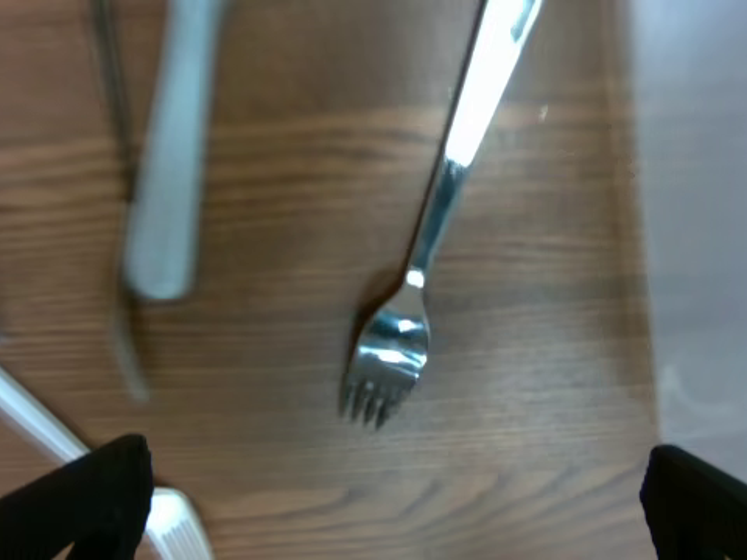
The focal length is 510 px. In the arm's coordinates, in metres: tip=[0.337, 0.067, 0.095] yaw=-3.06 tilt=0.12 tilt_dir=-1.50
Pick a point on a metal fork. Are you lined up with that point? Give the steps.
Metal fork: pixel (392, 339)
Spot straight below the gripper: (397, 277)
Gap right in the picture: about -0.002 m
Gap up in the picture: about -0.026 m
Picture right, in the arm's axes = (cos(yaw), sin(yaw)) = (cos(-3.06), sin(-3.06)) = (-0.997, -0.082)
Picture up, in the arm's axes = (-sin(yaw), cos(yaw)) = (0.082, -0.997)
Move = gap right * picture right + gap up * picture up = -0.002 * (-0.997, -0.082) + (-0.026) * (0.082, -0.997) = (0.000, 0.026) m
Target = tip + move = (0.337, 0.067) + (0.000, 0.026) = (0.337, 0.093) m
Distance to move = sqrt(0.000^2 + 0.026^2) = 0.026 m
Lined up (within 0.02 m)? 0.026 >= 0.02, so no
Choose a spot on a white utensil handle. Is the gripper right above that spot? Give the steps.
White utensil handle: pixel (161, 251)
Spot straight below the gripper: (397, 277)
Gap right in the picture: about -0.088 m
Gap up in the picture: about 0.010 m
Picture right, in the arm's axes = (cos(yaw), sin(yaw)) = (cos(-3.06), sin(-3.06)) = (-0.997, -0.082)
Picture up, in the arm's axes = (-sin(yaw), cos(yaw)) = (0.082, -0.997)
Move = gap right * picture right + gap up * picture up = -0.088 * (-0.997, -0.082) + 0.010 * (0.082, -0.997) = (0.089, -0.003) m
Target = tip + move = (0.337, 0.067) + (0.089, -0.003) = (0.426, 0.064) m
Distance to move = sqrt(0.089^2 + (-0.003)^2) = 0.089 m
Lined up (within 0.02 m)? 0.089 >= 0.02, so no
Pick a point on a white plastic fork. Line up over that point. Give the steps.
White plastic fork: pixel (175, 531)
Spot straight below the gripper: (397, 277)
Gap right in the picture: about -0.104 m
Gap up in the picture: about -0.128 m
Picture right, in the arm's axes = (cos(yaw), sin(yaw)) = (cos(-3.06), sin(-3.06)) = (-0.997, -0.082)
Picture up, in the arm's axes = (-sin(yaw), cos(yaw)) = (0.082, -0.997)
Move = gap right * picture right + gap up * picture up = -0.104 * (-0.997, -0.082) + (-0.128) * (0.082, -0.997) = (0.093, 0.136) m
Target = tip + move = (0.337, 0.067) + (0.093, 0.136) = (0.430, 0.203) m
Distance to move = sqrt(0.093^2 + 0.136^2) = 0.165 m
Lined up before the move (within 0.02 m)? 0.165 >= 0.02, so no
